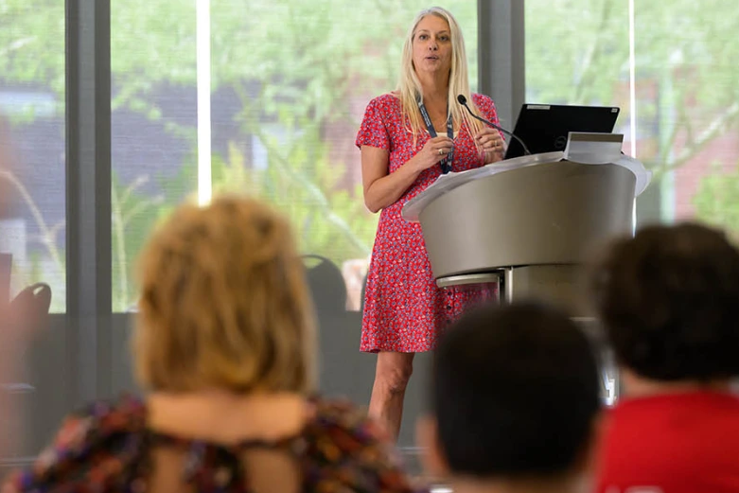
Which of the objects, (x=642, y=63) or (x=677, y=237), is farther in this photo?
(x=642, y=63)

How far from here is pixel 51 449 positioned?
2841mm

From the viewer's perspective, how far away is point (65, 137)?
1117 centimetres

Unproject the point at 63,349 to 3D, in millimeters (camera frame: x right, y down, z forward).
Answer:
(-1392, 470, 11055)

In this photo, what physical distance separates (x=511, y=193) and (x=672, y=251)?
369 centimetres

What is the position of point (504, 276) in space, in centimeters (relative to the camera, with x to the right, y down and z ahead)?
(39, 9, 699)

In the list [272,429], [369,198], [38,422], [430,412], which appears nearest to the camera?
[430,412]

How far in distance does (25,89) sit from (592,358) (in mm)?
9050

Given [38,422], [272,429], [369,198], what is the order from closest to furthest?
[272,429]
[369,198]
[38,422]

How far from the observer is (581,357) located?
221cm

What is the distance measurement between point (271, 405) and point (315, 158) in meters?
9.21

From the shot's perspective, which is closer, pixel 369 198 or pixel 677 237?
pixel 677 237

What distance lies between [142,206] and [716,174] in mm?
3274

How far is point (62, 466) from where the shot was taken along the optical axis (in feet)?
8.99

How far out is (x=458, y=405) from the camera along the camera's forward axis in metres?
2.20

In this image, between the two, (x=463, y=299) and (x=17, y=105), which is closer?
(x=463, y=299)

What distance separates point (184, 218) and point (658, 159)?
9.92 m

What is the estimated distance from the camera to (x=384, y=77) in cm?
1207

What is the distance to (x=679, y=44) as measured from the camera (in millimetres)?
12693

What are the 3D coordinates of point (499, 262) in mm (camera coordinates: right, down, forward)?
(368, 46, 6861)

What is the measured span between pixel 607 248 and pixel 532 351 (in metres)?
1.01

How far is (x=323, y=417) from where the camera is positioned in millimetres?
2840

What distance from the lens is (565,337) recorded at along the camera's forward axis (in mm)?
2205
